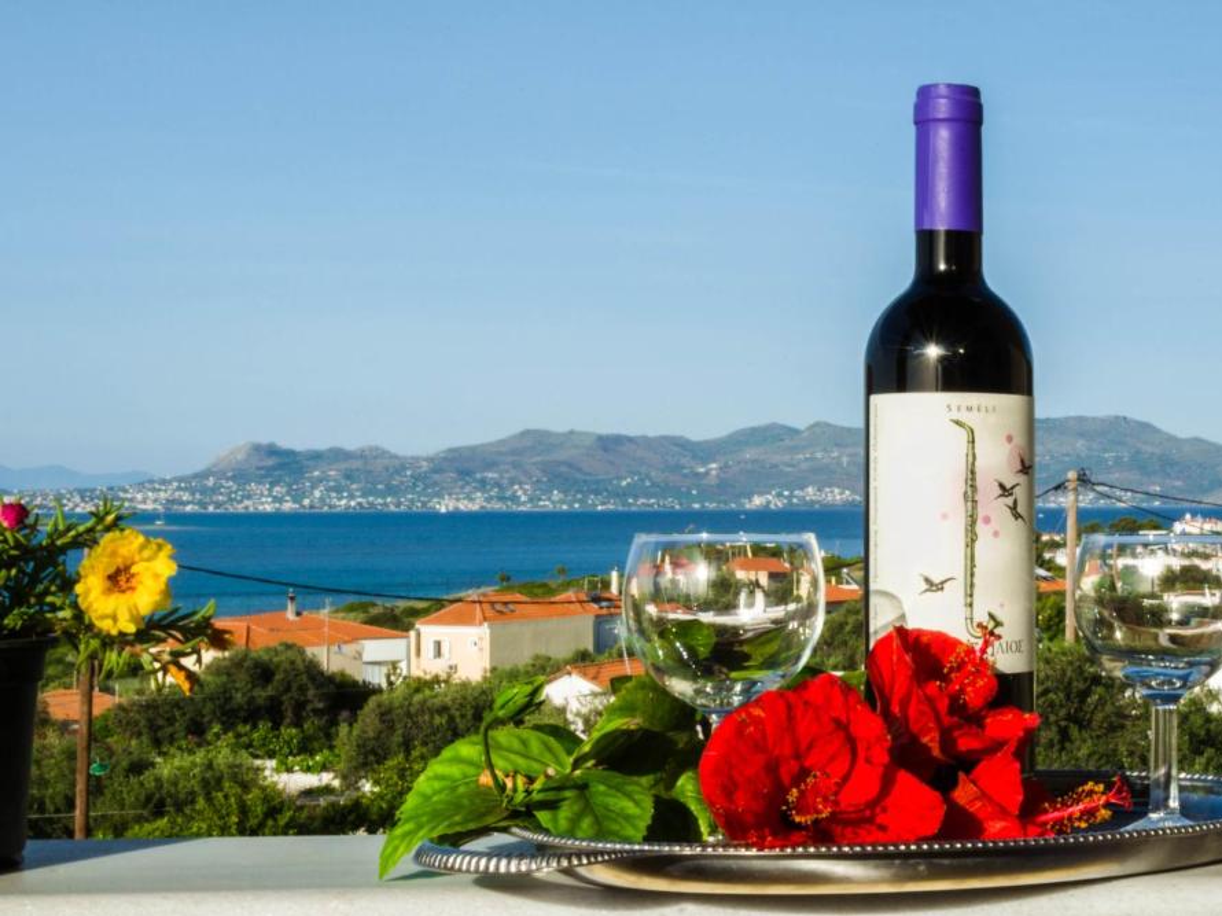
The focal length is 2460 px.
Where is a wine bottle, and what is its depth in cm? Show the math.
Location: (953, 425)
Opposite edges: (937, 83), (1004, 699)
Apparent size = √((1004 − 937)² + (699 − 83)²) = 620 px
Real size ≈ 28.4 cm
Distance = focal length × real size / apparent size = 2460 × 28.4 / 620 = 112.7 cm
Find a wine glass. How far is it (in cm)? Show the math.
Location: (1163, 629)
Opposite edges: (1163, 536), (1163, 826)
Apparent size = 826 − 536 = 290 px
Real size ≈ 12.9 cm
Distance = focal length × real size / apparent size = 2460 × 12.9 / 290 = 109.4 cm
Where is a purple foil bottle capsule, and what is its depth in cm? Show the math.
Location: (948, 158)
Opposite edges: (948, 83), (948, 230)
Apparent size = 230 − 83 = 147 px
Real size ≈ 7.1 cm
Distance = focal length × real size / apparent size = 2460 × 7.1 / 147 = 118.8 cm
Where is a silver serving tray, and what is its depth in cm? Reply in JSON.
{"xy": [921, 863], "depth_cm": 94.9}
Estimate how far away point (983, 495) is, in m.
1.117
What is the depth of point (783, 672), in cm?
103.5
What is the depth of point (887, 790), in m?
0.960
